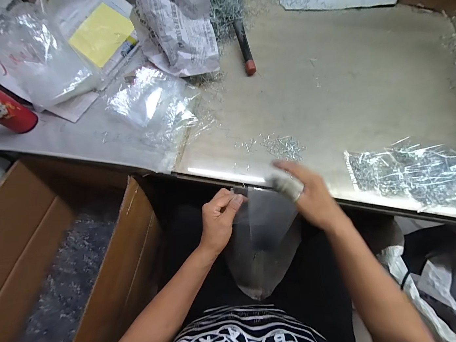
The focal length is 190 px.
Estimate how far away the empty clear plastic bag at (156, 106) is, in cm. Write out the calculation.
Endpoints: (105, 89), (181, 142)
True size ≈ 24.2 cm
Apparent size = √((181 − 105)² + (142 − 89)²) = 93 px
Distance = focal length × true size ÷ apparent size = 190 × 24.2 ÷ 93 = 49.4 cm
